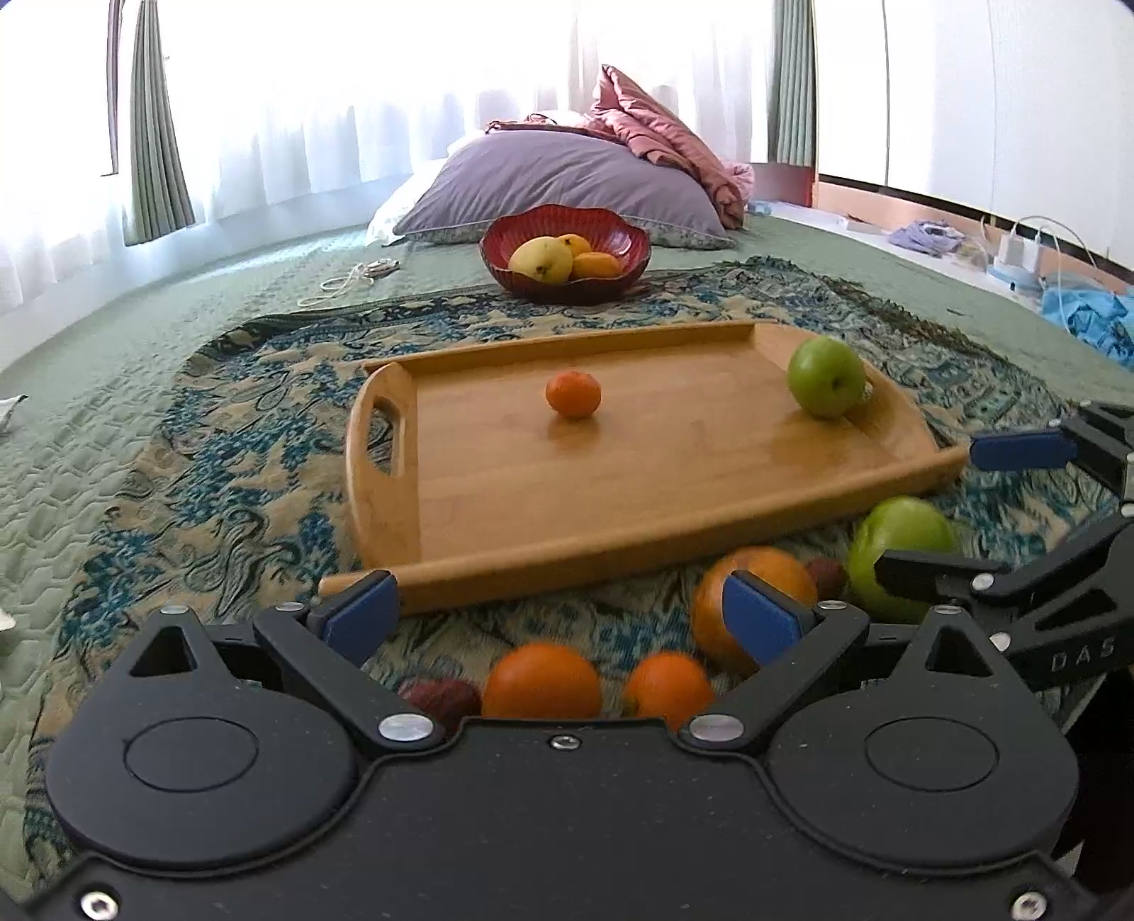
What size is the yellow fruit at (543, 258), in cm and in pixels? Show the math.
True size ≈ 7.1 cm
Opposite edges: (515, 250), (572, 266)
Apparent size = √((572 - 515)² + (266 - 250)²) = 59 px
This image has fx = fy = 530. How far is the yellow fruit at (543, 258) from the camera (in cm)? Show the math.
Distance from the camera = focal length · true size / apparent size = 530 · 7.1 / 59 = 63.8 cm
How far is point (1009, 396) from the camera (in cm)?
38.2
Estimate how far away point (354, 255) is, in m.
1.02
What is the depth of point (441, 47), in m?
1.27
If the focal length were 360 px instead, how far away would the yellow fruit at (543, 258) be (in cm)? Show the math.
Distance from the camera = focal length · true size / apparent size = 360 · 7.1 / 59 = 43.3 cm
